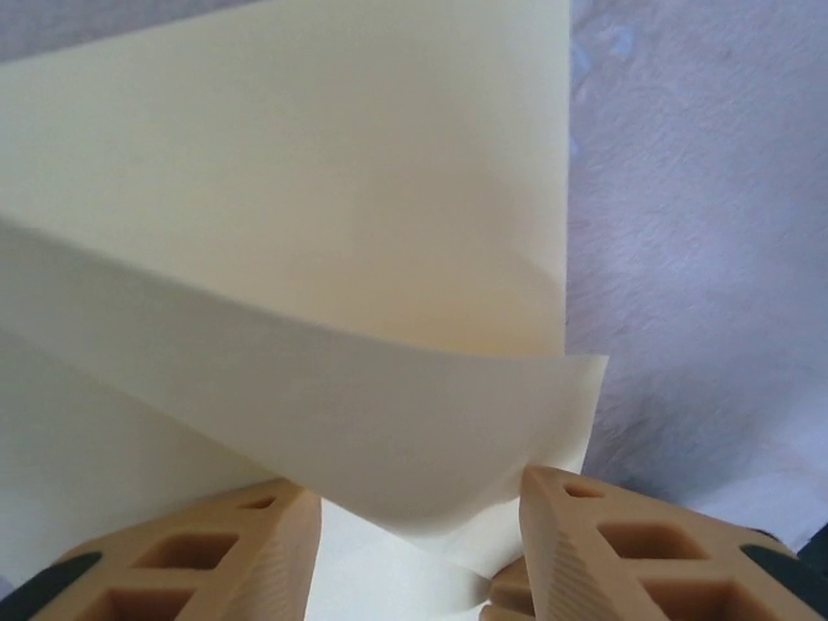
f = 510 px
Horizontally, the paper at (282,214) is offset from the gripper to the left.
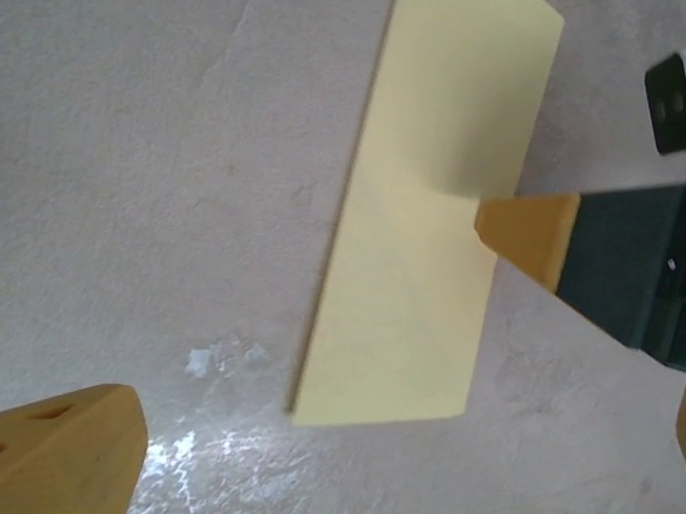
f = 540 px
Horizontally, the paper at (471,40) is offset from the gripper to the right.
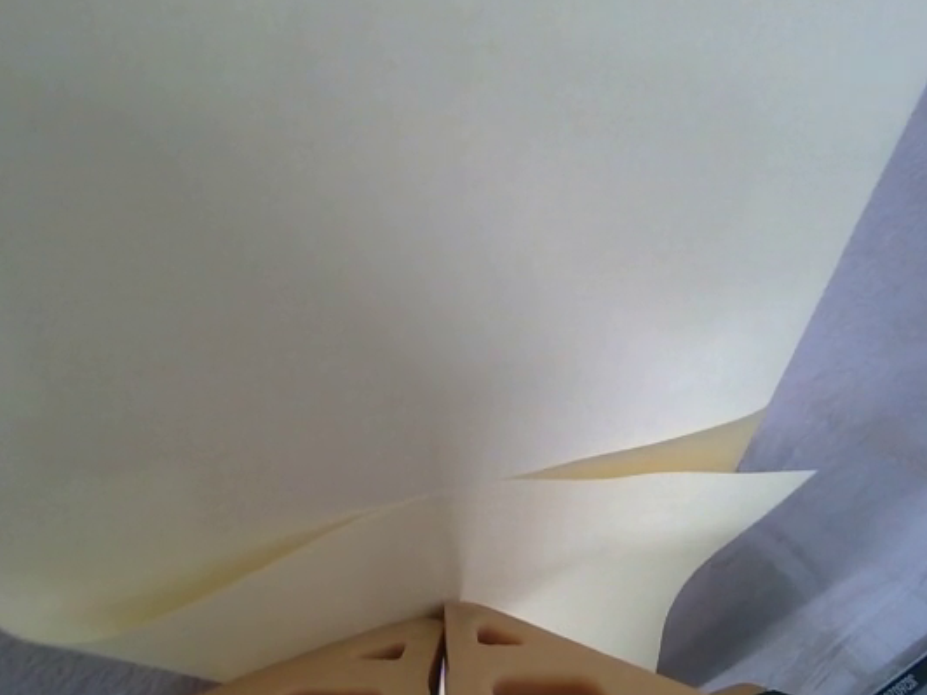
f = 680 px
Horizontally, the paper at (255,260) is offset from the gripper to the left.
